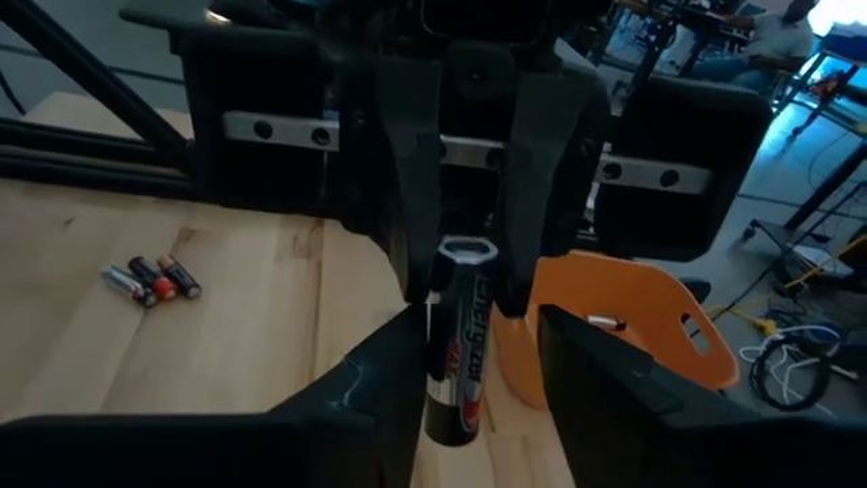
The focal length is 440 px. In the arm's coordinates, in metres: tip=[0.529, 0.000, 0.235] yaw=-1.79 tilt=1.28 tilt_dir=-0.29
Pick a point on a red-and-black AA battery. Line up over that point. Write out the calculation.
Red-and-black AA battery: at (458, 391)
Going straight down, the gripper lands at: (479, 322)
Gap right in the picture ≈ -0.005 m
Gap up in the picture ≈ -0.019 m
Picture right, in the arm's axes = (cos(yaw), sin(yaw)) = (cos(-1.79), sin(-1.79)) = (-0.217, -0.976)
Picture up, in the arm's axes = (-sin(yaw), cos(yaw)) = (0.976, -0.217)
Move = gap right * picture right + gap up * picture up = -0.005 * (-0.217, -0.976) + (-0.019) * (0.976, -0.217) = (-0.017, 0.009) m
New position = tip + move = (0.529, 0.000) + (-0.017, 0.009) = (0.512, 0.009) m
Length of the move = sqrt((-0.017)^2 + 0.009^2) = 0.019 m
Lined up before the move (within 0.02 m)? 0.019 < 0.02, so yes
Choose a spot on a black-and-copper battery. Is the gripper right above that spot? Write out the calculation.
Black-and-copper battery: at (118, 278)
Going straight down, the gripper lands at: (479, 322)
Gap right in the picture ≈ -0.222 m
Gap up in the picture ≈ 0.188 m
Picture right, in the arm's axes = (cos(yaw), sin(yaw)) = (cos(-1.79), sin(-1.79)) = (-0.217, -0.976)
Picture up, in the arm's axes = (-sin(yaw), cos(yaw)) = (0.976, -0.217)
Move = gap right * picture right + gap up * picture up = -0.222 * (-0.217, -0.976) + 0.188 * (0.976, -0.217) = (0.232, 0.176) m
New position = tip + move = (0.529, 0.000) + (0.232, 0.176) = (0.761, 0.176) m
Length of the move = sqrt(0.232^2 + 0.176^2) = 0.291 m
Lined up (within 0.02 m)? 0.291 >= 0.02, so no
